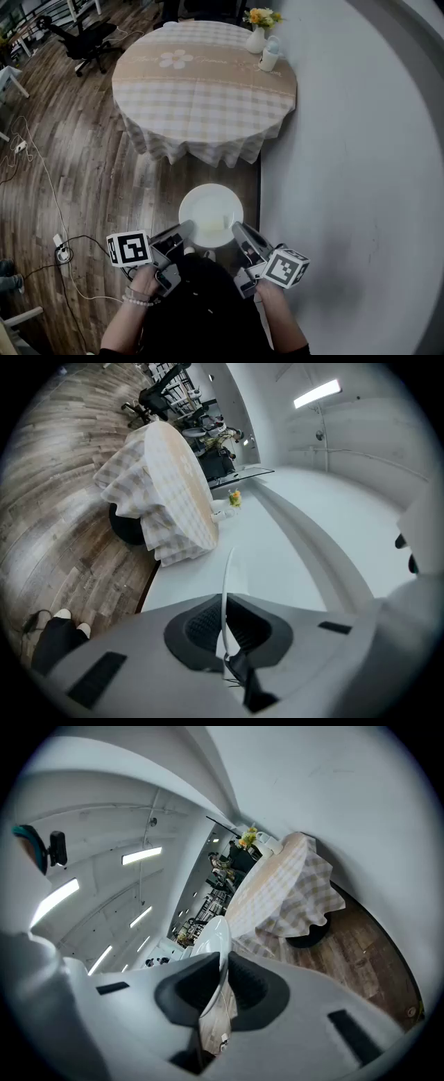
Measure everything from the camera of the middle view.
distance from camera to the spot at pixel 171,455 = 40 cm.
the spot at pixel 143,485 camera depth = 28 cm.
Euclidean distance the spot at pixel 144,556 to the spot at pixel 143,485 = 74 cm.
